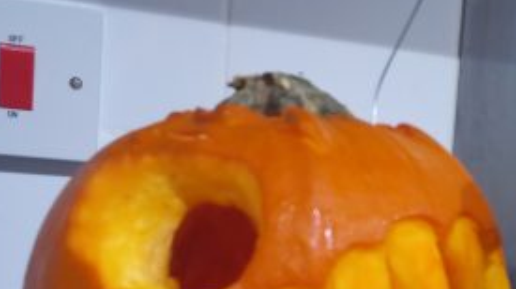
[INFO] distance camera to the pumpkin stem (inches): 21
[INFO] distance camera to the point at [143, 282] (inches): 19
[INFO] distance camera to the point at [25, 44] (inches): 31
